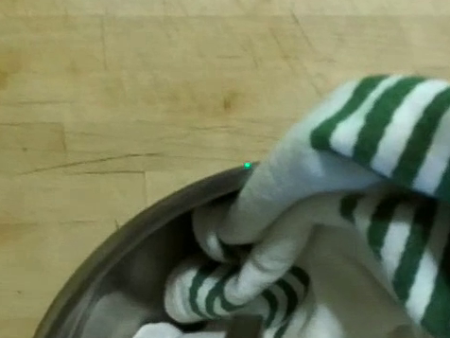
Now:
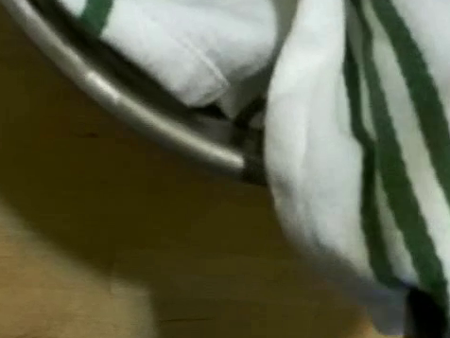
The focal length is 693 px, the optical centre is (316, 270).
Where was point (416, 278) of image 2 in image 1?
moved
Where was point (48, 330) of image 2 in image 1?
out of view
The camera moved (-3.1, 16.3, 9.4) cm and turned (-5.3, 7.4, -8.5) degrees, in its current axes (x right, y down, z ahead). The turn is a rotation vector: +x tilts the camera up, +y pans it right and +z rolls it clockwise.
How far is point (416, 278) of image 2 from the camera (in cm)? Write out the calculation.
Match in image 1: it moved, so can't triangulate
Depth by eye ≈ 15.9 cm
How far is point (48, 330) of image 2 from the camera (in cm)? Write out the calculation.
Match in image 1: out of view, so can't triangulate
Depth by eye ≈ 31.9 cm
